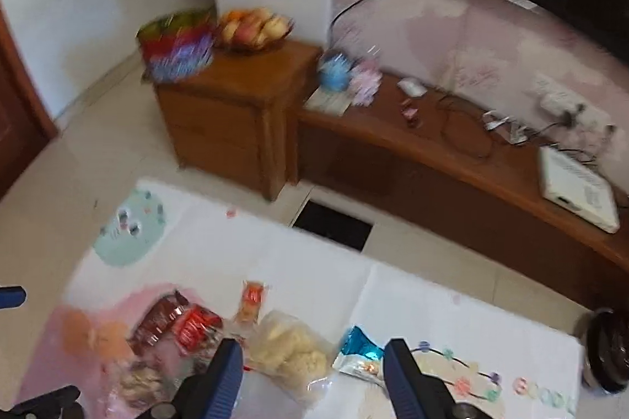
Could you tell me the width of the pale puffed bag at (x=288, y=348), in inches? Best guess: 2.4in.
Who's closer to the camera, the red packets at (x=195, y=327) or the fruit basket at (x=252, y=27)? The red packets.
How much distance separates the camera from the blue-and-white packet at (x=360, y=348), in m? The depth is 0.310m.
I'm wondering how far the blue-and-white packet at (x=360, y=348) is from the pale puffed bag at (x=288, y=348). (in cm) That's roughly 6.9cm.
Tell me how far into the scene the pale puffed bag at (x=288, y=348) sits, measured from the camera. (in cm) The camera is 29.8cm from the pale puffed bag at (x=288, y=348).
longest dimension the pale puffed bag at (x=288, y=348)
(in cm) Best guess, 8.5cm.
